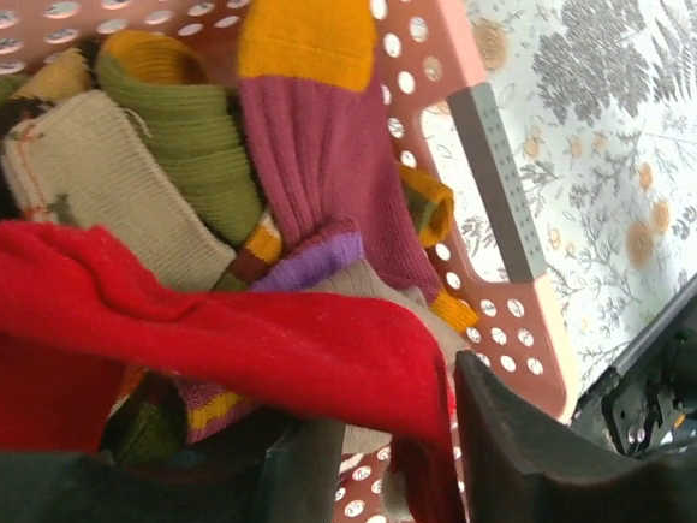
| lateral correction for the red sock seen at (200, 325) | left |
